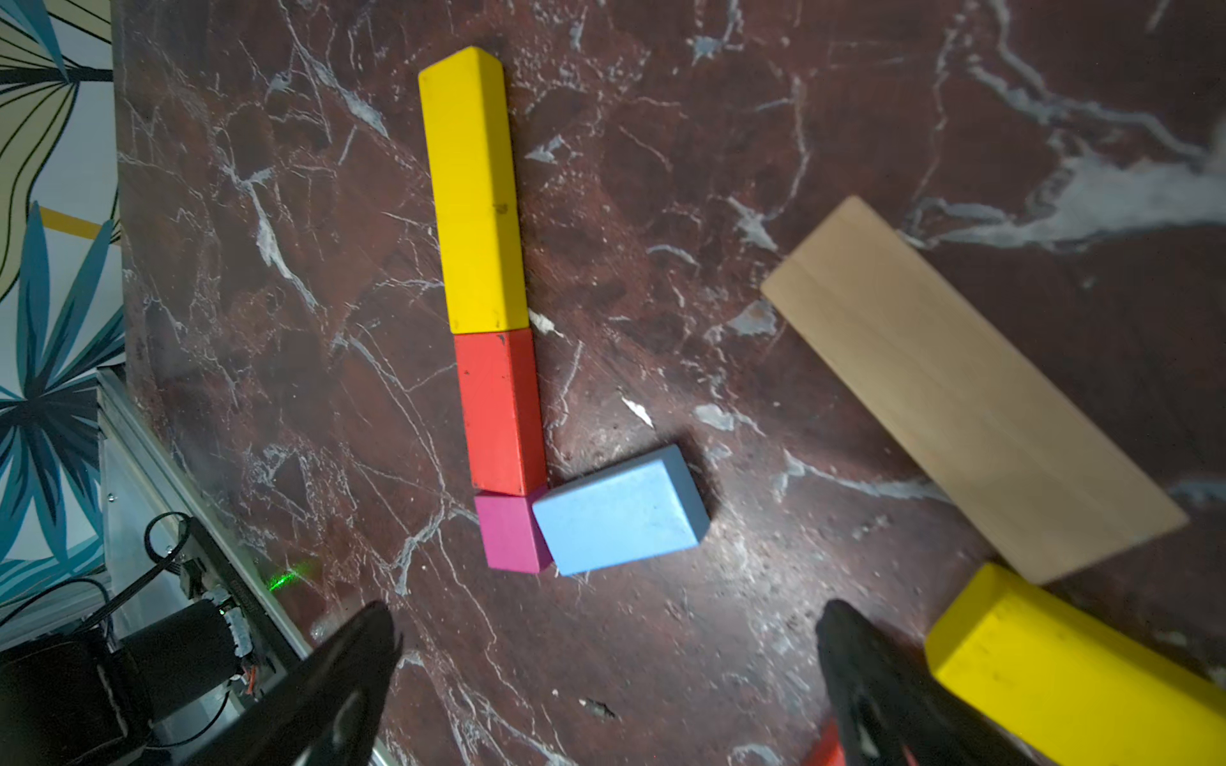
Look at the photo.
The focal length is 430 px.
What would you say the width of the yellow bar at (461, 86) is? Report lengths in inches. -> 1.2in
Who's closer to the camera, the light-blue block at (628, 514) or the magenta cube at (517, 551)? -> the light-blue block
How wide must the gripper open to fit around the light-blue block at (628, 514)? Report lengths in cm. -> 3.1cm
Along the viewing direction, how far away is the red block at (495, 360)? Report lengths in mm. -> 163mm
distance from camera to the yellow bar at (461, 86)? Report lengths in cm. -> 15.0cm
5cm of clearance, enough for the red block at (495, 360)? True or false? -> true
